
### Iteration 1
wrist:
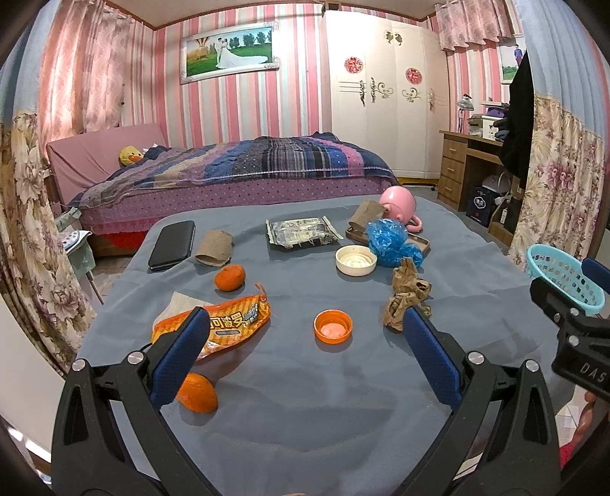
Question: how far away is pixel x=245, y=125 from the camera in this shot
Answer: 271.9 cm

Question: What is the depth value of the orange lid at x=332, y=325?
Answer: 24.6 cm

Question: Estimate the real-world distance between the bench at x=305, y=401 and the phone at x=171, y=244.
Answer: 35.8 cm


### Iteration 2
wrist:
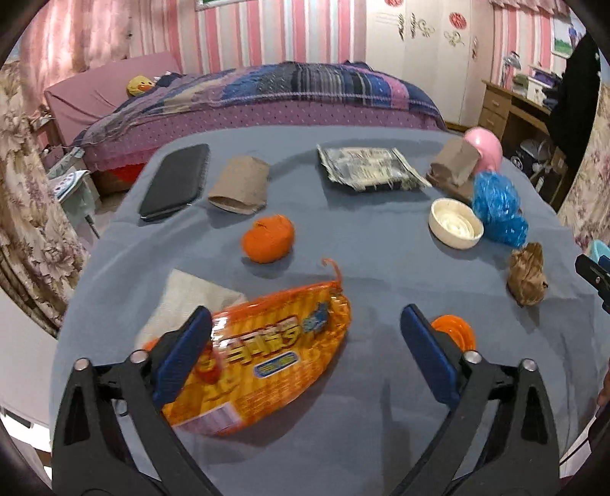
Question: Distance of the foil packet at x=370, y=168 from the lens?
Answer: 25.9 cm

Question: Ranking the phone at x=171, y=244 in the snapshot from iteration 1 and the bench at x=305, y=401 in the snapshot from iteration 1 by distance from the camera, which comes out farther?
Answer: The phone

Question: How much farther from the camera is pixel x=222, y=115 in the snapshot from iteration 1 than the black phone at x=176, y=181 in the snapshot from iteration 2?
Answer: 235.4 cm


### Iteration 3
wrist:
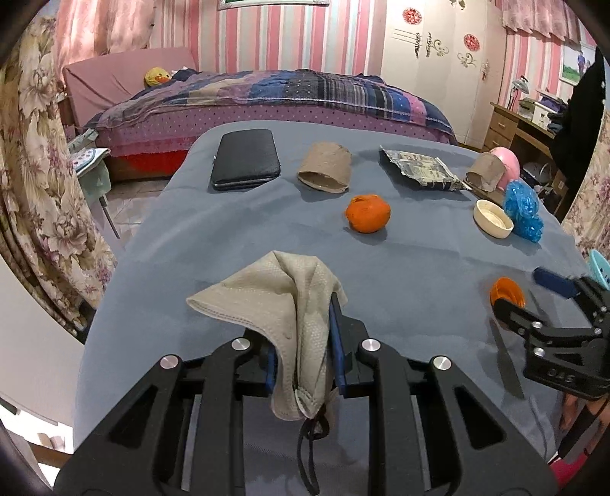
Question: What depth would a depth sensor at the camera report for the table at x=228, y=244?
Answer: 18.3 cm

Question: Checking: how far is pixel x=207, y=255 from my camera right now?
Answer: 17.2 cm

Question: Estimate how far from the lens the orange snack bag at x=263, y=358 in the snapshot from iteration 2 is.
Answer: 11.7 cm


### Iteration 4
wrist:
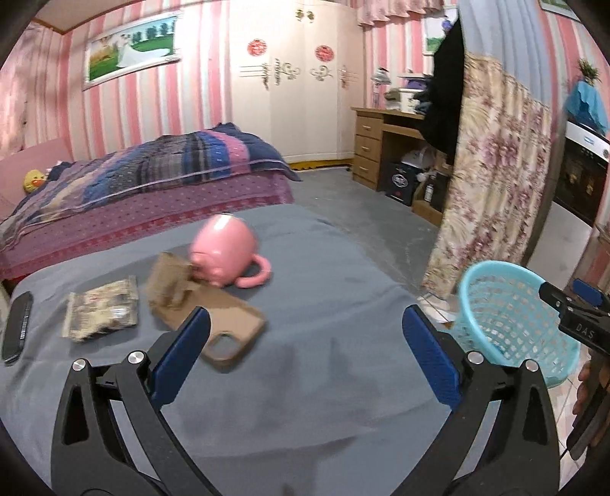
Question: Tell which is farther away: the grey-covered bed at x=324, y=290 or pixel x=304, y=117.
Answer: Pixel x=304, y=117


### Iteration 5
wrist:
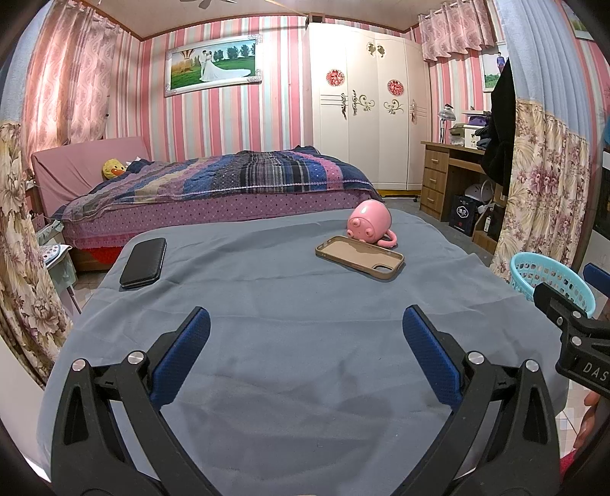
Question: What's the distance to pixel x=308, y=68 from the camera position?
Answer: 220.3 cm

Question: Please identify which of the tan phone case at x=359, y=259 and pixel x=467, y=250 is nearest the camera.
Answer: The tan phone case at x=359, y=259

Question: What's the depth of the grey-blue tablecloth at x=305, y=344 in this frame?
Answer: 23.5 cm

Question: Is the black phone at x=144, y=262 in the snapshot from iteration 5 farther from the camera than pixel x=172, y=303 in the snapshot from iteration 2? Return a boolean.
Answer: True

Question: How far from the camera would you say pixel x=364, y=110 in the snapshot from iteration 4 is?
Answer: 178.0 cm

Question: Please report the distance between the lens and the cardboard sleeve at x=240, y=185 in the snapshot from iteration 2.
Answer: 21.7 cm

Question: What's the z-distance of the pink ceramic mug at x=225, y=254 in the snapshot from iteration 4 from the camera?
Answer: 26.2 cm

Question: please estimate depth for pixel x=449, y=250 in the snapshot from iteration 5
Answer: 39.7 cm

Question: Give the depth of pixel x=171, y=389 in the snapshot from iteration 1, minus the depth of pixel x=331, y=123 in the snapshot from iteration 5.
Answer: -224.2 cm

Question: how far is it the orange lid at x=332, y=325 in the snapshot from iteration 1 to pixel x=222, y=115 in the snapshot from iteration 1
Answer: 314.0 cm

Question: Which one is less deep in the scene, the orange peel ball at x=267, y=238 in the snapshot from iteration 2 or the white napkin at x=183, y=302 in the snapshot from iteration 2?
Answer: The white napkin

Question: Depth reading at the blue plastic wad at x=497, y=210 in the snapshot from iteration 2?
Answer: 16.7 cm

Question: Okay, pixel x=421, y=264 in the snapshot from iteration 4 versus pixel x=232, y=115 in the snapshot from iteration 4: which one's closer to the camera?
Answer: Pixel x=421, y=264 in the snapshot from iteration 4

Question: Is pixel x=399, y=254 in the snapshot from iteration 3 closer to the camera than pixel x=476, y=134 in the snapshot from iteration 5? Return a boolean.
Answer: True

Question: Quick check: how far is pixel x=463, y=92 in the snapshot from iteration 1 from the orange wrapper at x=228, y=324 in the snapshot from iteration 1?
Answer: 317.7 cm

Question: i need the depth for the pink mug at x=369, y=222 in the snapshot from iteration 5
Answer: 41.3 cm

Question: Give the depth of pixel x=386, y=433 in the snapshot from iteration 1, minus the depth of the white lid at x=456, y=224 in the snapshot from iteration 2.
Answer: -6.7 cm

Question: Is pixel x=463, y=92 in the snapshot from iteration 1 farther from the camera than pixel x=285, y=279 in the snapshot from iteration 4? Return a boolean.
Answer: True

